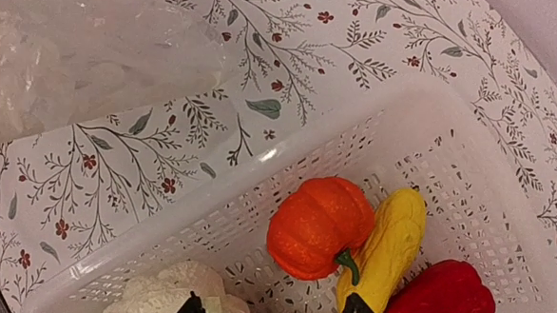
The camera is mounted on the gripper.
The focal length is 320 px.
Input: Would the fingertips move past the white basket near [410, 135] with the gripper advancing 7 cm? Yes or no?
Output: No.
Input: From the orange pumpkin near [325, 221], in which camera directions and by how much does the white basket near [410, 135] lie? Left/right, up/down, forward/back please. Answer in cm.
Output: Right by 7.8 cm, up by 5.4 cm, forward by 4.8 cm.
